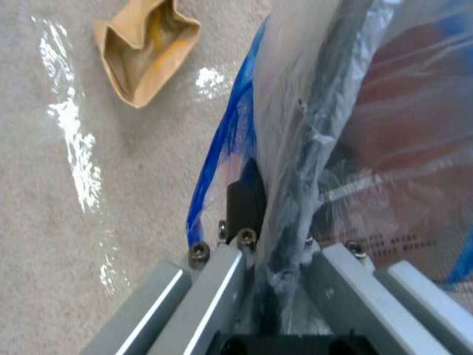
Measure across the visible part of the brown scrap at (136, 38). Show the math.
Actual size ≈ 13.1 cm
Endpoints: (113, 17), (174, 73)
Apparent size = √((174 − 113)² + (73 − 17)²) = 83 px
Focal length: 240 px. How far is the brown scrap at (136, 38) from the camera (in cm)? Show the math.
Depth = focal length × actual size ÷ apparent size = 240 × 13.1 ÷ 83 = 37.9 cm
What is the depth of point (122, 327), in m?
0.066
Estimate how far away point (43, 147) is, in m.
0.367
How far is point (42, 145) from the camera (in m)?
0.366
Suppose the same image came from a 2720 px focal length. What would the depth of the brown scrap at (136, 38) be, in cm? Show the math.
Depth = focal length × actual size ÷ apparent size = 2720 × 13.1 ÷ 83 = 429.3 cm
